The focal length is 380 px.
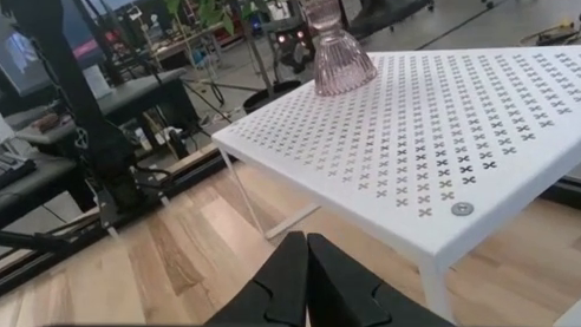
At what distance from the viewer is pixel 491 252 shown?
1.180 ft

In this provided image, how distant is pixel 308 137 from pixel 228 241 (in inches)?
10.03

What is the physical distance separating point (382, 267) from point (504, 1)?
495.4 centimetres

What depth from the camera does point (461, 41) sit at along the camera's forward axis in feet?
12.473

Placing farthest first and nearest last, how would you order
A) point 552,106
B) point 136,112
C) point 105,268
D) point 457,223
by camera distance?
point 136,112 → point 105,268 → point 552,106 → point 457,223

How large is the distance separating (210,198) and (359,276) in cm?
61.4

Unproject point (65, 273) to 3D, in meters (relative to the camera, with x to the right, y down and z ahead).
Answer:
(-0.379, 0.185, 0.616)

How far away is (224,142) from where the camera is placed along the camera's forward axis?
15.95 inches

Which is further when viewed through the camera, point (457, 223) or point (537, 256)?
point (537, 256)

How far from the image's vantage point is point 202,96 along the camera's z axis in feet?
14.276

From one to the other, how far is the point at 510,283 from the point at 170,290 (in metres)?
0.373

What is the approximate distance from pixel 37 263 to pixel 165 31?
424.3 cm

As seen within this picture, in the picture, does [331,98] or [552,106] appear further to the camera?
[331,98]

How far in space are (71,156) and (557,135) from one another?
112.8 cm

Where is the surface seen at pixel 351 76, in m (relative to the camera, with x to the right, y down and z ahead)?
(0.061, -0.088, 0.398)

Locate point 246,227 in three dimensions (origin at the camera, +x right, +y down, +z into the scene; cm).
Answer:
(-6.4, 9.2, 54.6)

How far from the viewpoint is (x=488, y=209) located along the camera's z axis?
18.1cm

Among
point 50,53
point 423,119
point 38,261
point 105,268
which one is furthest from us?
point 38,261

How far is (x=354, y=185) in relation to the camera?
0.240 meters

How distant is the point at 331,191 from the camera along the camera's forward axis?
24.4cm

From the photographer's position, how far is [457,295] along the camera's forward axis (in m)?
0.330

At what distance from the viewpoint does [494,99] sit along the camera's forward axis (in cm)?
27.6

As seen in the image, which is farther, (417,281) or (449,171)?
(417,281)
